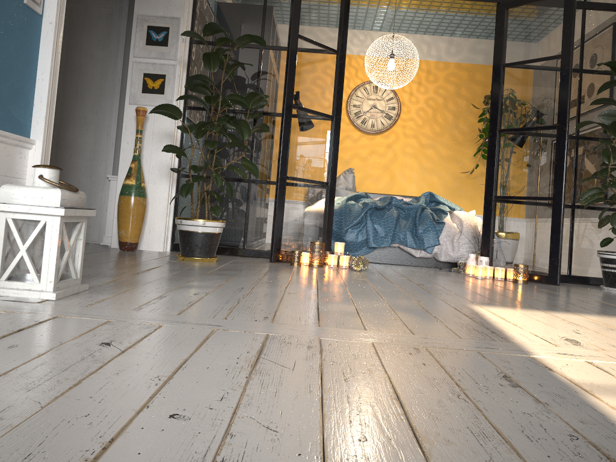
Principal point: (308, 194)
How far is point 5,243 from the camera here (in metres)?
1.90

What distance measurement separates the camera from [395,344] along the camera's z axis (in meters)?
1.59

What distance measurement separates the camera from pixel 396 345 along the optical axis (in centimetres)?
158

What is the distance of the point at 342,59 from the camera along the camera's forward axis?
4.49m

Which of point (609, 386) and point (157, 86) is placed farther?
point (157, 86)

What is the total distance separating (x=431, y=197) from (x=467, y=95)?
238cm

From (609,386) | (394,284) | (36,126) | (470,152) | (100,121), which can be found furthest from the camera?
(470,152)

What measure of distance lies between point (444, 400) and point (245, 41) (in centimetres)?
337

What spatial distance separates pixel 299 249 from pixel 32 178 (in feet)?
7.51

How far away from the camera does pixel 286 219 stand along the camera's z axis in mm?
4086

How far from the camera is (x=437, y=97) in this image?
7170mm

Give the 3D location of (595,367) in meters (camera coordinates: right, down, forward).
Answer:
(0.82, 0.49, 1.51)

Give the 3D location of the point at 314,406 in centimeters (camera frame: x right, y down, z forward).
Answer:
(1, 40, 101)

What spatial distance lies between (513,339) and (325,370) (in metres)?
0.87

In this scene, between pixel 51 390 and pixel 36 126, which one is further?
pixel 36 126

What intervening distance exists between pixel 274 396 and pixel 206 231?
2.72 meters

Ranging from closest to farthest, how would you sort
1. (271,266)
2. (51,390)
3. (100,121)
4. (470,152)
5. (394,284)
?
(51,390)
(394,284)
(271,266)
(100,121)
(470,152)

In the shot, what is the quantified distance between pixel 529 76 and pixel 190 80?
2.69 m

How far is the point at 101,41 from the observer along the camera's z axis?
15.7ft

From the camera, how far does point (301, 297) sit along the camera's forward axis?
2.41 m

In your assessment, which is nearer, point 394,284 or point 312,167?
point 394,284

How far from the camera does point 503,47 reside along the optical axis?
4.47 metres

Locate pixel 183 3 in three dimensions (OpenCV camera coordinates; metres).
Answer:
(-1.03, -1.58, 4.40)
